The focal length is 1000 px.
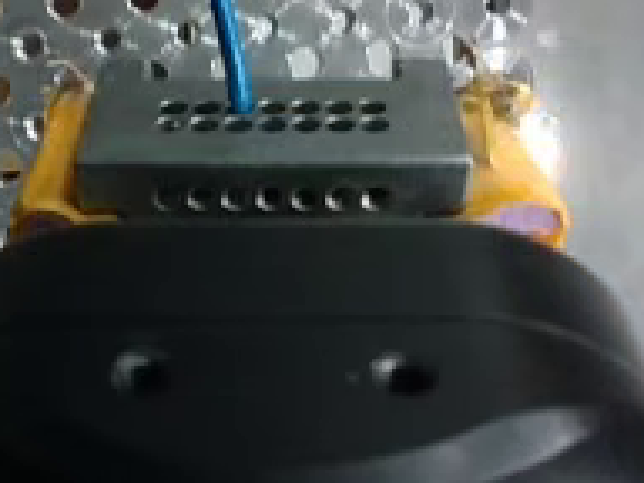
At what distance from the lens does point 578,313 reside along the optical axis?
8.8cm

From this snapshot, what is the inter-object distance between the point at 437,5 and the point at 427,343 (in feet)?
0.64

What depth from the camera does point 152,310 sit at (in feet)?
0.27

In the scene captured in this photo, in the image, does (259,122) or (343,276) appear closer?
(343,276)

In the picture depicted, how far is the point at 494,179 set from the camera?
4.98 inches

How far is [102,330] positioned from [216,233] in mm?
17

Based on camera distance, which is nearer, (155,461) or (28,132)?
(155,461)

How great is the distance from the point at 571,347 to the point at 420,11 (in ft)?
0.62

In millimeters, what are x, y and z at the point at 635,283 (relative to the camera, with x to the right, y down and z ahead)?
(85, 11, 283)

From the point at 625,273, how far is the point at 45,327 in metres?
0.23

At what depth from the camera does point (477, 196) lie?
0.12 m

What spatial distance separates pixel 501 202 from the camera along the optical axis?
123 millimetres

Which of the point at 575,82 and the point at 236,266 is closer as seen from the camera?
the point at 236,266

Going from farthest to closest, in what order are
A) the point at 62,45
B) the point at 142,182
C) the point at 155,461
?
the point at 62,45, the point at 142,182, the point at 155,461

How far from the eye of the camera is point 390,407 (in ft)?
0.24

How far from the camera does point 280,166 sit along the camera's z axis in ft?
0.39

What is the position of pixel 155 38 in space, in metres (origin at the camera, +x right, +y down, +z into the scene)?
(-0.042, -0.052, 0.254)

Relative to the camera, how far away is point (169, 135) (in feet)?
0.40

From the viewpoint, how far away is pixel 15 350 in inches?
3.10

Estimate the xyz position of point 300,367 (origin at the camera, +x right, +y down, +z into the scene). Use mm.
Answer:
(-2, 10, 78)

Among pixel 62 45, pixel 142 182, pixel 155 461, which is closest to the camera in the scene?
pixel 155 461

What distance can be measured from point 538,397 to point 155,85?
0.244 feet

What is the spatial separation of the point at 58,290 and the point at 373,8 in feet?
0.62
